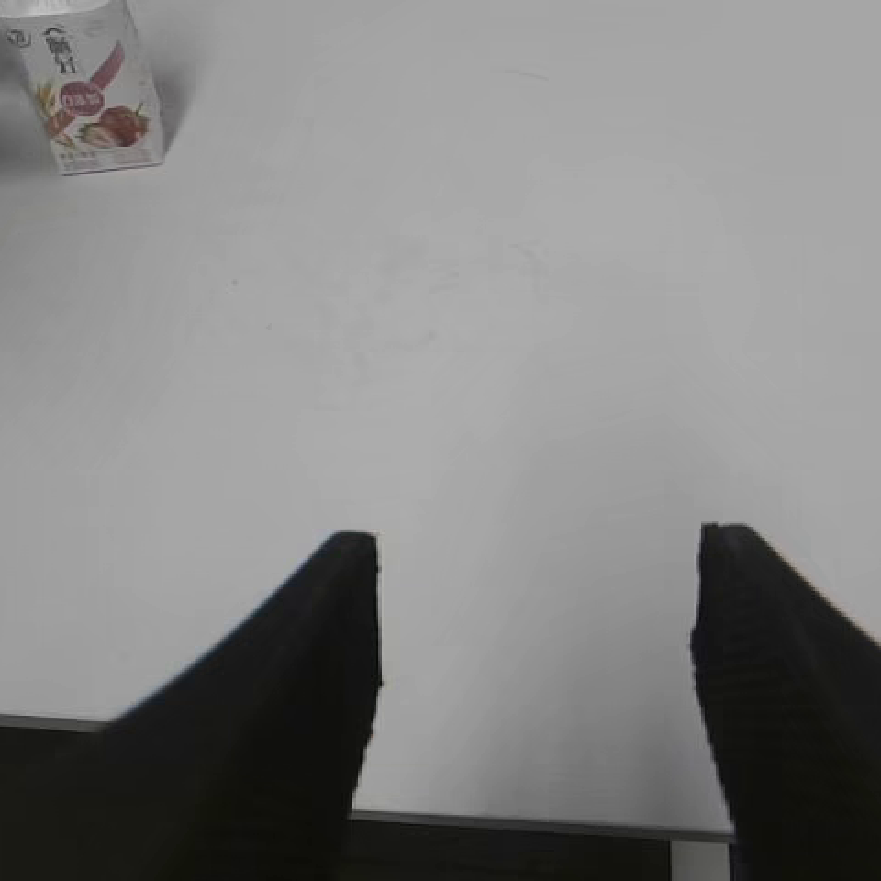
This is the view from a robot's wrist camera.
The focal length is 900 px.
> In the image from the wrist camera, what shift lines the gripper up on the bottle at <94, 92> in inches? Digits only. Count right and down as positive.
-8.3, -1.2
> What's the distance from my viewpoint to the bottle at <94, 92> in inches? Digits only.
17.4
